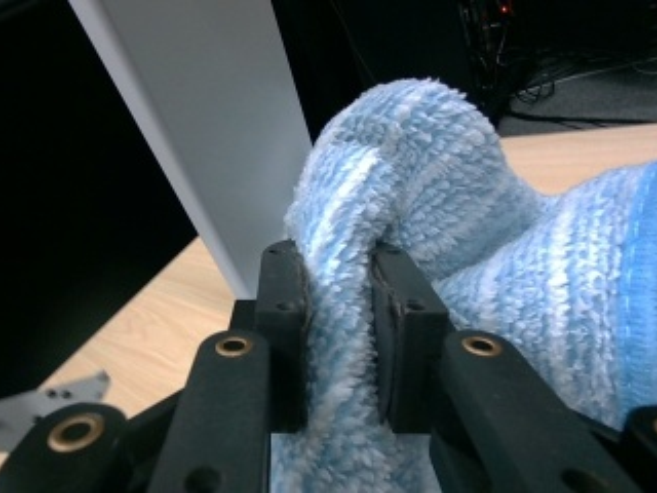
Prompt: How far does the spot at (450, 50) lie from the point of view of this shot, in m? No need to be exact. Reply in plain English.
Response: I'd say 1.6 m.

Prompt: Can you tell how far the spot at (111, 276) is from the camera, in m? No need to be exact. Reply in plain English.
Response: 1.2 m or so.

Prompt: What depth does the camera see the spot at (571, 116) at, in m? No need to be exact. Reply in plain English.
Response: Estimated at 1.7 m.

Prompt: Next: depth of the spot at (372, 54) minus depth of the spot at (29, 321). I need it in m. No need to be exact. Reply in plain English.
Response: That's about 0.5 m.

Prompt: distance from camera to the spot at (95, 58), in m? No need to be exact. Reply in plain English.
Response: The camera is 1.1 m from the spot at (95, 58).

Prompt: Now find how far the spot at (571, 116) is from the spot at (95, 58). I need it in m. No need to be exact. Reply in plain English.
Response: That's roughly 1.6 m.

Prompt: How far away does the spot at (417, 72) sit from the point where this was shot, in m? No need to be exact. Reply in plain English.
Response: It's about 1.6 m away.

